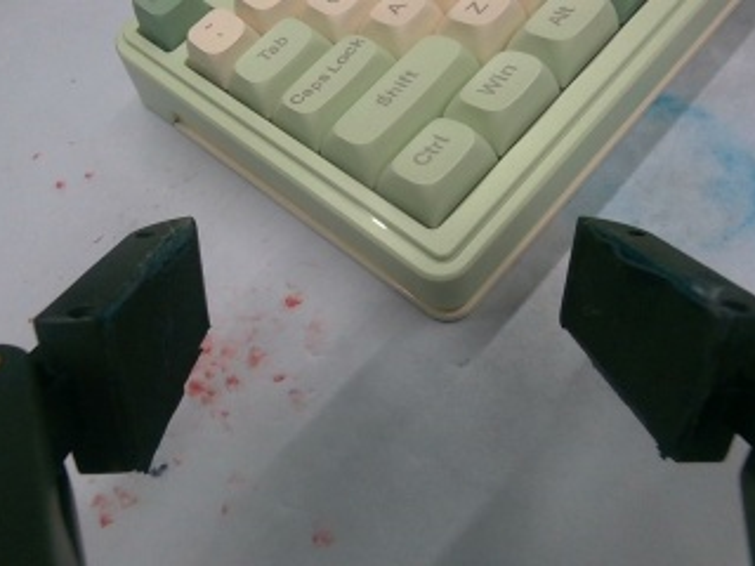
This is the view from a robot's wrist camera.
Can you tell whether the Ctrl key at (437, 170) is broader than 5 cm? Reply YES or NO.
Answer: NO
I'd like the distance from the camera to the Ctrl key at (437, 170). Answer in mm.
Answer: Approximately 108 mm
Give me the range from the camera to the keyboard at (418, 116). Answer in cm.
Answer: Approximately 11.9 cm
